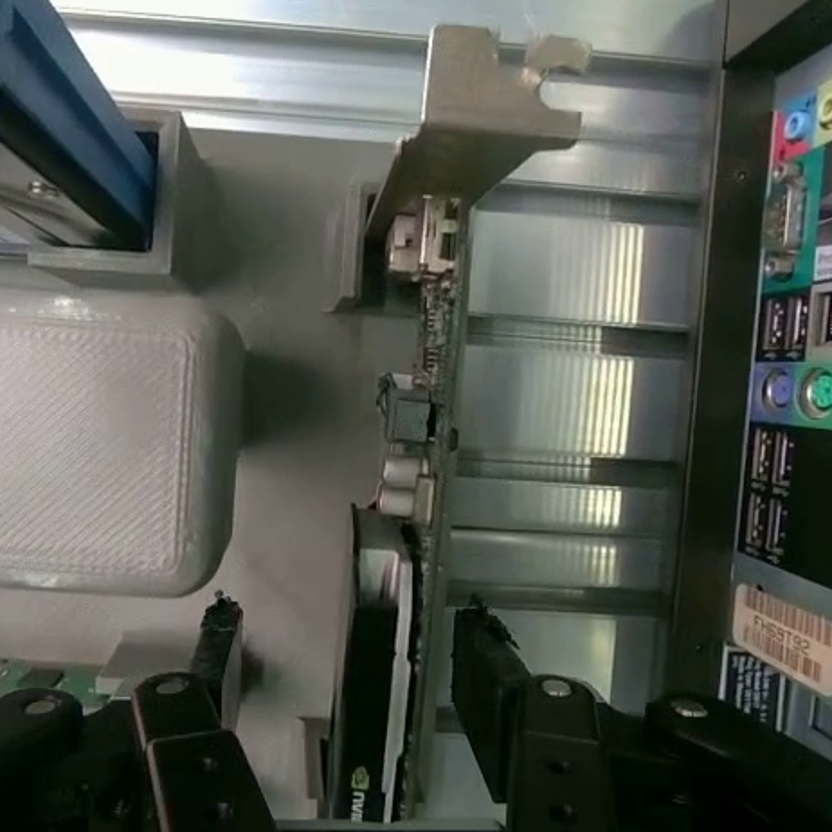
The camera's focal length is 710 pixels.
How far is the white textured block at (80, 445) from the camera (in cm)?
6.7
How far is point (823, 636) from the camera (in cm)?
16.6
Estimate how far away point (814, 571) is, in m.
0.170
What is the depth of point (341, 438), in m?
0.206
